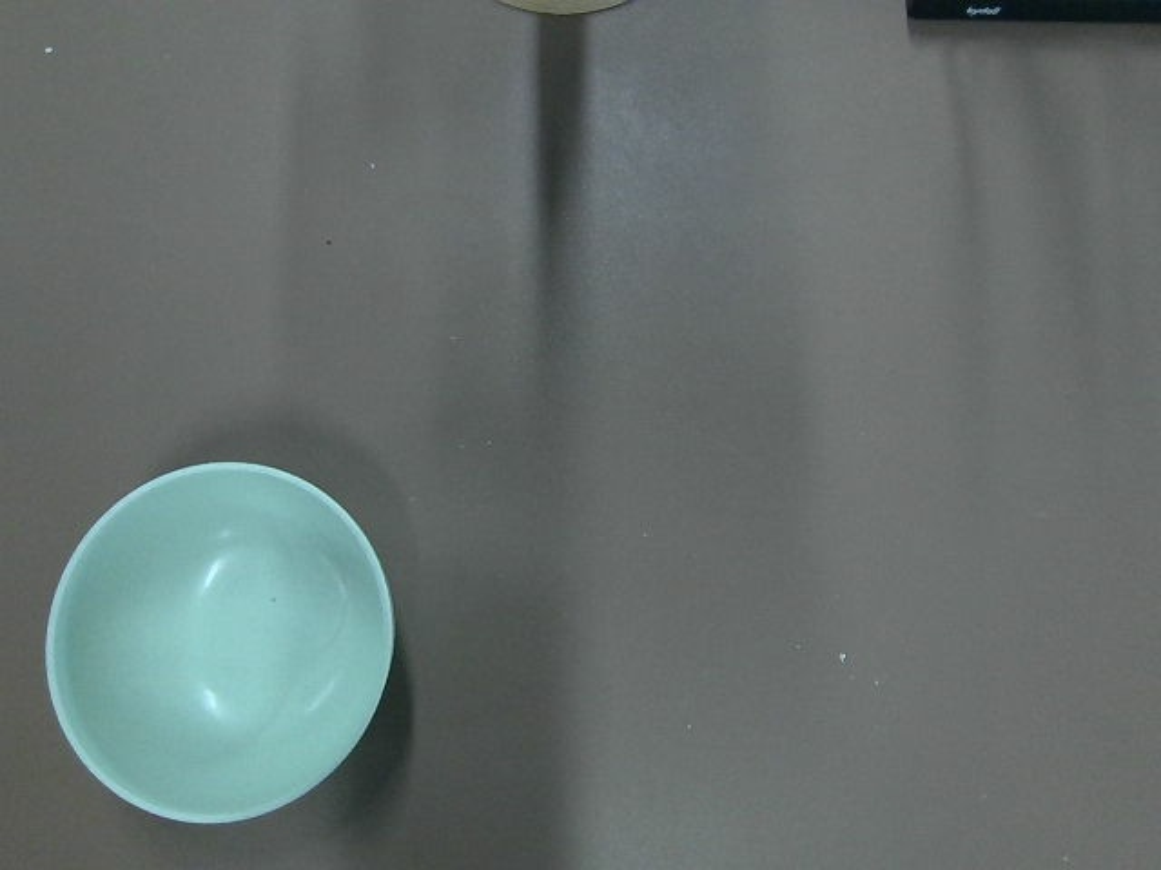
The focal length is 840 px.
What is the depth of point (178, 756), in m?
0.34
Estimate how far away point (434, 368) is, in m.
0.39
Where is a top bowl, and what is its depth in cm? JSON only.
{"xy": [224, 626], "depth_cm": 37.1}
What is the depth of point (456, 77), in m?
0.42
